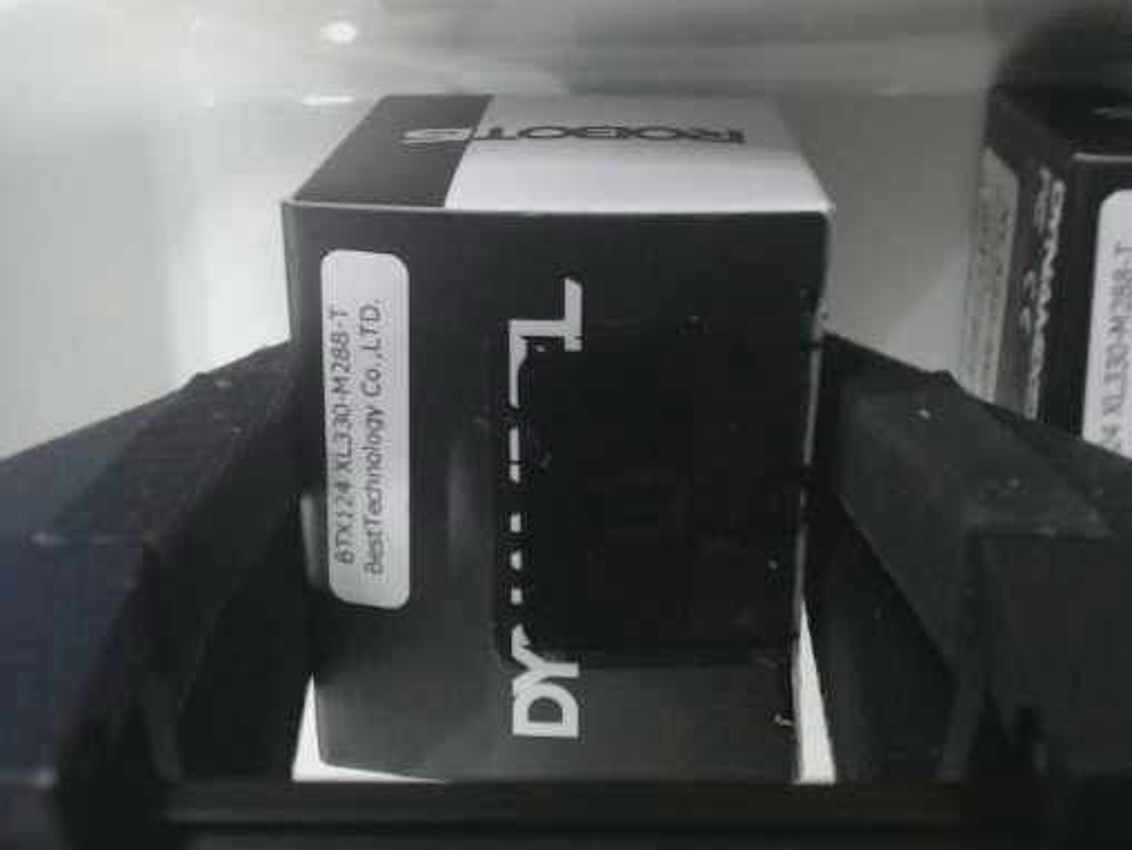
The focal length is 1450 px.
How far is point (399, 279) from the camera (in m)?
0.127
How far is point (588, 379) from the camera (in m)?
0.127
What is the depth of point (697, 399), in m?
0.126
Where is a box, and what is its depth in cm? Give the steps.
Pixel: (557, 294)
Edges: (310, 437), (806, 437)
Size in pixels = 806 − 310 = 496 px
True size ≈ 4.5 cm
Distance = focal length × true size / size in pixels = 1450 × 4.5 / 496 = 13.2 cm
